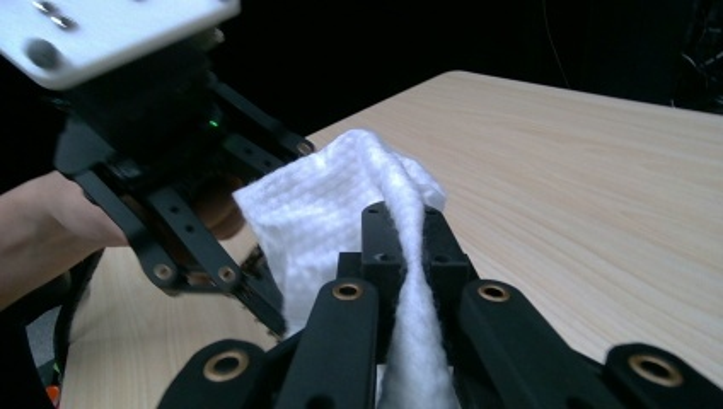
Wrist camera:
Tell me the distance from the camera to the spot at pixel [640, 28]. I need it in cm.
114.6 centimetres or so.
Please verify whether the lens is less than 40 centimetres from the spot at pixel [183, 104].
yes
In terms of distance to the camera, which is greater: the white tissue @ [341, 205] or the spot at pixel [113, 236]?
I'd go with the spot at pixel [113, 236].
